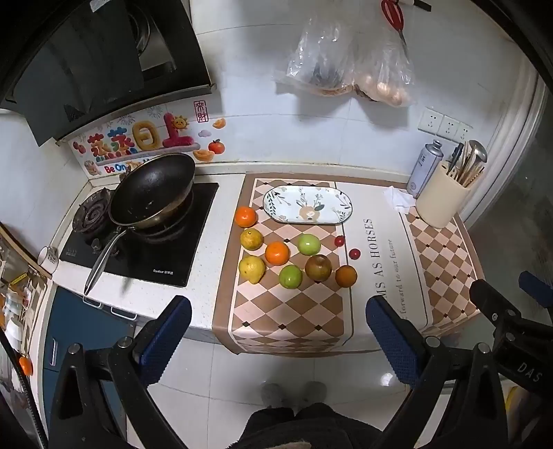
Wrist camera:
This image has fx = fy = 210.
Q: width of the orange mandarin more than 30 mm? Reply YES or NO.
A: YES
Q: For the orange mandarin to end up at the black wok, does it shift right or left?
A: left
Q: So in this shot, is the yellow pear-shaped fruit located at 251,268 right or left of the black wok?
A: right
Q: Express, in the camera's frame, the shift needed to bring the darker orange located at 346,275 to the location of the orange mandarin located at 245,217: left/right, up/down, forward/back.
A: 248 mm left, 145 mm up and 108 mm forward
